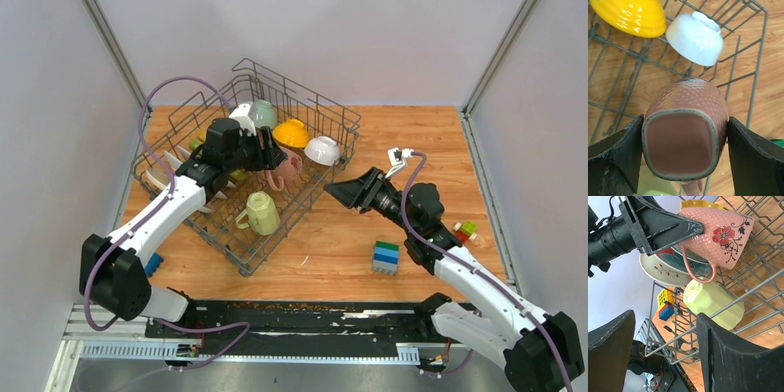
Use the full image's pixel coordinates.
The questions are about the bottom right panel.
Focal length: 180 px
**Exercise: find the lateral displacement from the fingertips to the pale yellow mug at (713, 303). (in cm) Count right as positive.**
8.2

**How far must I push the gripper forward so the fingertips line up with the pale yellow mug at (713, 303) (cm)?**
11.4

